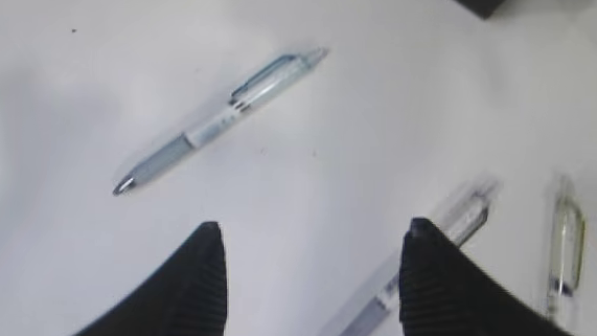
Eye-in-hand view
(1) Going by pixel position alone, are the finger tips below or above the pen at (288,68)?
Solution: below
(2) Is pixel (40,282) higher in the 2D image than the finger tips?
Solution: no
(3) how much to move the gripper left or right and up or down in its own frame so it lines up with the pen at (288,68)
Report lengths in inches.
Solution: 0.4 in left, then 0.8 in down
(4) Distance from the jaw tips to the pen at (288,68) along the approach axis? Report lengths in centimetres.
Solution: 19.1 cm
